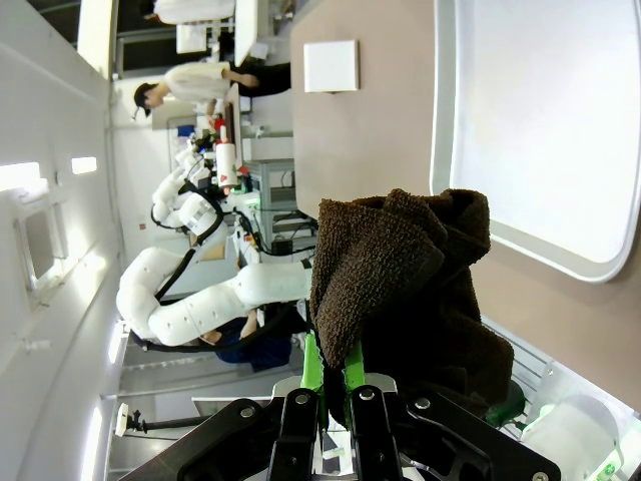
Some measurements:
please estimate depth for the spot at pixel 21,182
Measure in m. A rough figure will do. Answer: 2.16
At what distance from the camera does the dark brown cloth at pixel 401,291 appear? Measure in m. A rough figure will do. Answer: 0.12
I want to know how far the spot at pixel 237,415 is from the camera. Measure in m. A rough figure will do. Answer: 0.09
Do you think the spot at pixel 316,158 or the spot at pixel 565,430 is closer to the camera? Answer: spot at pixel 565,430
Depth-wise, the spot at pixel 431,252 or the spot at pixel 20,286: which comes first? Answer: spot at pixel 431,252
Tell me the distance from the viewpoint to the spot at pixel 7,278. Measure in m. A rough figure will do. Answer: 1.84
